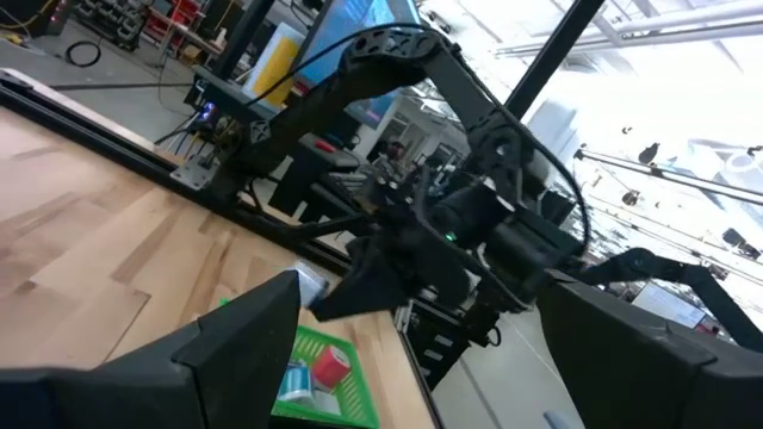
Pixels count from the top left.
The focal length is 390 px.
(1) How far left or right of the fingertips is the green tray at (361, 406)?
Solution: left by 1.3 inches
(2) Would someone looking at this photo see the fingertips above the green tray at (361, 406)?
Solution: yep
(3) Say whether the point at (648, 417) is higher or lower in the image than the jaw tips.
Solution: lower
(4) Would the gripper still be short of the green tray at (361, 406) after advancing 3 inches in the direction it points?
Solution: yep
